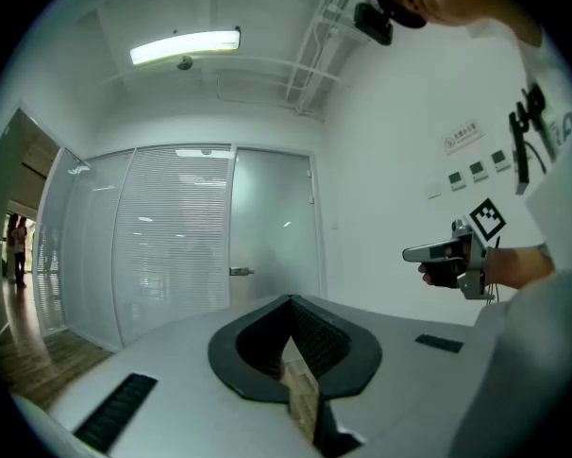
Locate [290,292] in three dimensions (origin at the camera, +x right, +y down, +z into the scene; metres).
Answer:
(0.041, 0.598, 1.277)

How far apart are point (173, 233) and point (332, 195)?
1617mm

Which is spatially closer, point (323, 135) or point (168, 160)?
point (168, 160)

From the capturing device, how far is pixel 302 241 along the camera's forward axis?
1379mm

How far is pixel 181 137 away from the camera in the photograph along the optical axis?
3.698 ft

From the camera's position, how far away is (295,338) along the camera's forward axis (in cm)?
9.4

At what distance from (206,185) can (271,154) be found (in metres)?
0.74

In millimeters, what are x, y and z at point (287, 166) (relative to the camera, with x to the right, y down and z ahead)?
(16, -668, 1450)

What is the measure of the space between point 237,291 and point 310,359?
1.25 m

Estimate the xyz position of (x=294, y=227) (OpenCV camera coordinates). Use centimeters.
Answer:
(7.8, -1.8, 137.6)

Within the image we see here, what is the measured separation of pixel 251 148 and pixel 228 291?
1.40 m

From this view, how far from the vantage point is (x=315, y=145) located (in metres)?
1.57

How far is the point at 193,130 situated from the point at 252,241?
4.401 feet

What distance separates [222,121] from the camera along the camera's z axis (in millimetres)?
1284

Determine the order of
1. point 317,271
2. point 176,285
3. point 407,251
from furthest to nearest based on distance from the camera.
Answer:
point 317,271, point 176,285, point 407,251

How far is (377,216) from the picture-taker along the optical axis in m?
1.01

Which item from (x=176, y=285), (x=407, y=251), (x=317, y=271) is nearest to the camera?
(x=407, y=251)

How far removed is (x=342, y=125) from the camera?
1371mm

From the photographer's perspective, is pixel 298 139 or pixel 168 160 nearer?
pixel 168 160

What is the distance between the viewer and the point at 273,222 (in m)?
1.32

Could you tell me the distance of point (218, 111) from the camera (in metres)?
1.28

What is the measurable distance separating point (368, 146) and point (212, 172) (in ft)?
4.75

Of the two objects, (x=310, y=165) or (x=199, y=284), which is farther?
(x=310, y=165)
